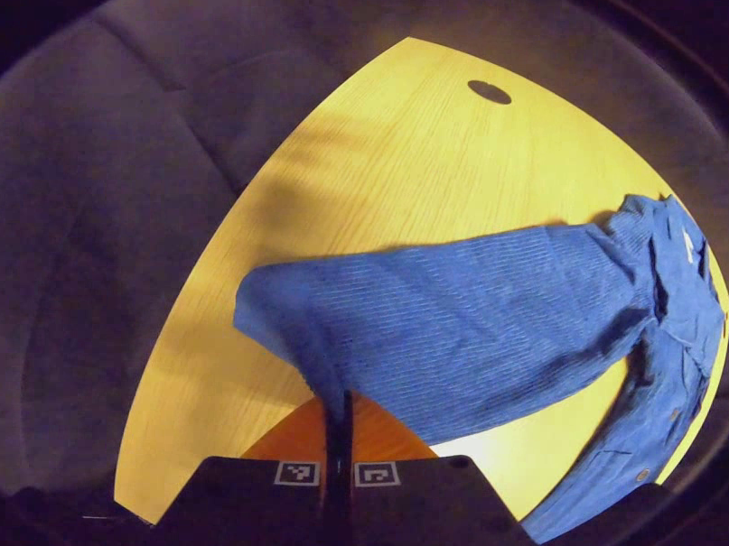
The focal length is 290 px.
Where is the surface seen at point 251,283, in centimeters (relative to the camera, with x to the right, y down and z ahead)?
(-6.5, 0.6, 15.7)

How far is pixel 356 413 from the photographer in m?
0.110

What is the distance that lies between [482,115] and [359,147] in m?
0.152

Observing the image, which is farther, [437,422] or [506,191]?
[506,191]

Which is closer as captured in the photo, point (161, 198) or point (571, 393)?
point (571, 393)

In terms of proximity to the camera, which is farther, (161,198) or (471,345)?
(161,198)

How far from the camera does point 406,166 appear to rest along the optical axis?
213 mm

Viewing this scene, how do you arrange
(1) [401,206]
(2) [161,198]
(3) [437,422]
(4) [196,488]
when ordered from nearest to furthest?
(4) [196,488], (3) [437,422], (1) [401,206], (2) [161,198]

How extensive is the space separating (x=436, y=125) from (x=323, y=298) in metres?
0.207

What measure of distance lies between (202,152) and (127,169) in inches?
6.29

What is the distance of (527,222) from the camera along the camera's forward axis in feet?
0.684

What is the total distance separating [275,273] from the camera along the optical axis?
161 millimetres

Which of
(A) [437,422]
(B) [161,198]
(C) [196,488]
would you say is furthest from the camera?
(B) [161,198]

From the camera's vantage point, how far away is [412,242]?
0.192 m

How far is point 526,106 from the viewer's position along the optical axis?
0.257m

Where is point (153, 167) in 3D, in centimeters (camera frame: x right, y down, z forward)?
(-39.0, -24.1, 40.6)

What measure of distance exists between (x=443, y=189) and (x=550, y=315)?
0.436 feet

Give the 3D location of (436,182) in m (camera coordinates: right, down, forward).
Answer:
(0.057, -0.080, 0.211)

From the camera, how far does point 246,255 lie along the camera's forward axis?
0.172 meters

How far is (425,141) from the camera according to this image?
224 millimetres

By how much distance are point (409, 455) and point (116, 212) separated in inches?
22.92

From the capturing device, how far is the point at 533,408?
0.485ft

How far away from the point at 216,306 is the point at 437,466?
15.2 centimetres
